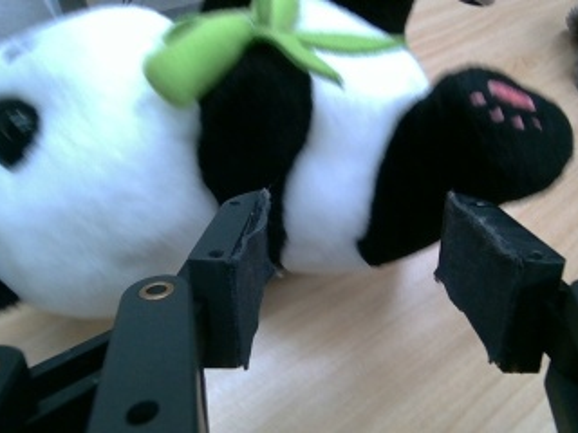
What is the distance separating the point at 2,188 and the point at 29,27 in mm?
1546

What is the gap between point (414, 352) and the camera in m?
0.19

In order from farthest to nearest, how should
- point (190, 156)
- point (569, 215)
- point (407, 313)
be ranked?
1. point (569, 215)
2. point (407, 313)
3. point (190, 156)

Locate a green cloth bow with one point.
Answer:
(232, 46)

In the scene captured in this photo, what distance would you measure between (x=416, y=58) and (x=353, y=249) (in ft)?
0.80

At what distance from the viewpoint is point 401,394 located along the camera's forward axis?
0.18m

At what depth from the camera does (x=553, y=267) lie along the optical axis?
0.222 feet

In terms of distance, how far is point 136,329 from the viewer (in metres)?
0.07

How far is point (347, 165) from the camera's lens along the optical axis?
0.13 metres

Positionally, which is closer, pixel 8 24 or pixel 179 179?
pixel 179 179

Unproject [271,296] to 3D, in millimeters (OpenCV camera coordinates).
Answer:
(-8, 41, 204)

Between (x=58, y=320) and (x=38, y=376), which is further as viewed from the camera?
(x=58, y=320)

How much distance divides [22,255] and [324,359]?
0.428 feet

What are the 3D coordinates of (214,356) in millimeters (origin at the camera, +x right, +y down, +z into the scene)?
(-15, 29, 82)

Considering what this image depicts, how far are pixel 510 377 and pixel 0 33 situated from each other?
5.471 ft

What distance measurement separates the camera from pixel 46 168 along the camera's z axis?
13.0 centimetres

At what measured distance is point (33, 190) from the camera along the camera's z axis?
0.13 metres

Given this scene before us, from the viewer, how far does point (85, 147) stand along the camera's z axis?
128 millimetres

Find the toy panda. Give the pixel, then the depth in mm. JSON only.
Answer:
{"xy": [114, 170], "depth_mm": 128}
